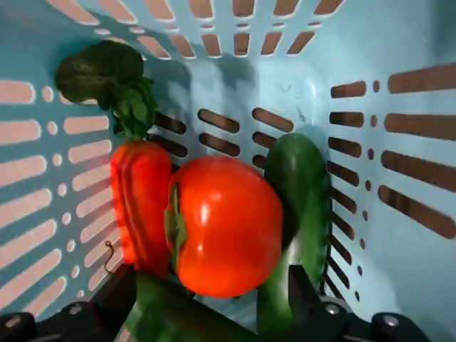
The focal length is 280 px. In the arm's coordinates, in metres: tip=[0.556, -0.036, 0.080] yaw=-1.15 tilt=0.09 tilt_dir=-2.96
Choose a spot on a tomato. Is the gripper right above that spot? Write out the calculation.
Tomato: at (226, 224)
Spot straight below the gripper: (213, 268)
Error right in the image: about 0.008 m
Error up in the image: about 0.027 m
Image right, in the arm's axes = (cos(yaw), sin(yaw)) = (cos(-1.15), sin(-1.15)) = (0.408, -0.913)
Image up, in the arm's axes = (-sin(yaw), cos(yaw)) = (0.913, 0.408)
Move = error right * image right + error up * image up = 0.008 * (0.408, -0.913) + 0.027 * (0.913, 0.408) = (0.028, 0.004) m
New position = tip + move = (0.556, -0.036) + (0.028, 0.004) = (0.584, -0.032) m
Length of the move = sqrt(0.028^2 + 0.004^2) = 0.028 m
Lined up (within 0.02 m)? 0.028 >= 0.02, so no
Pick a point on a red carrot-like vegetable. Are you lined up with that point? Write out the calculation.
Red carrot-like vegetable: at (140, 206)
Spot straight below the gripper: (213, 268)
Error right in the image: about -0.052 m
Error up in the image: about 0.026 m
Image right, in the arm's axes = (cos(yaw), sin(yaw)) = (cos(-1.15), sin(-1.15)) = (0.408, -0.913)
Image up, in the arm's axes = (-sin(yaw), cos(yaw)) = (0.913, 0.408)
Move = error right * image right + error up * image up = -0.052 * (0.408, -0.913) + 0.026 * (0.913, 0.408) = (0.003, 0.058) m
New position = tip + move = (0.556, -0.036) + (0.003, 0.058) = (0.559, 0.022) m
Length of the move = sqrt(0.003^2 + 0.058^2) = 0.058 m
Lined up (within 0.02 m)? 0.058 >= 0.02, so no
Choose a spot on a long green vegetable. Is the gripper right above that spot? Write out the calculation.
Long green vegetable: at (298, 213)
Spot straight below the gripper: (213, 268)
Error right in the image: about 0.053 m
Error up in the image: about 0.021 m
Image right, in the arm's axes = (cos(yaw), sin(yaw)) = (cos(-1.15), sin(-1.15)) = (0.408, -0.913)
Image up, in the arm's axes = (-sin(yaw), cos(yaw)) = (0.913, 0.408)
Move = error right * image right + error up * image up = 0.053 * (0.408, -0.913) + 0.021 * (0.913, 0.408) = (0.041, -0.040) m
New position = tip + move = (0.556, -0.036) + (0.041, -0.040) = (0.597, -0.076) m
Length of the move = sqrt(0.041^2 + (-0.040)^2) = 0.057 m
Lined up (within 0.02 m)? 0.057 >= 0.02, so no
